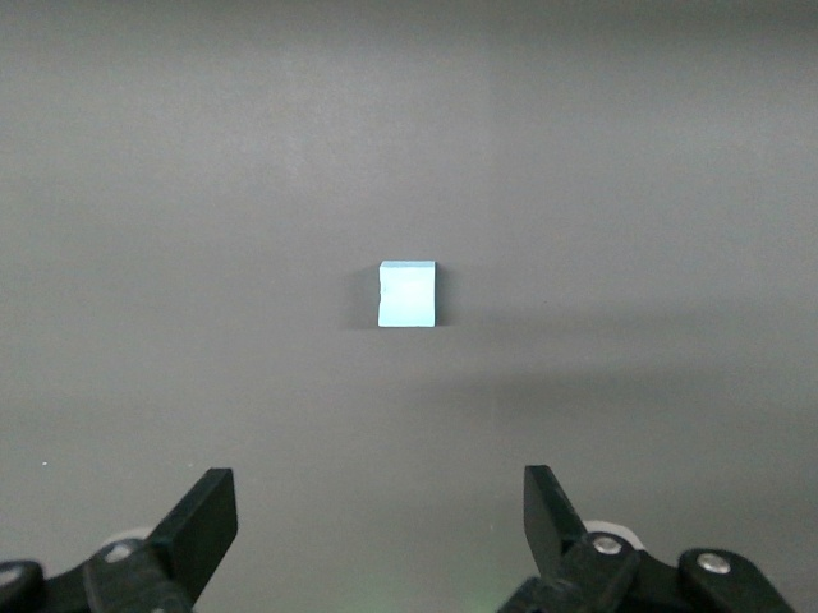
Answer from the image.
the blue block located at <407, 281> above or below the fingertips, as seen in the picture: above
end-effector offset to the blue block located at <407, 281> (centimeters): right: 0.4, up: 6.3 and forward: 34.2
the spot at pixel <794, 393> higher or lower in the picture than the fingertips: higher
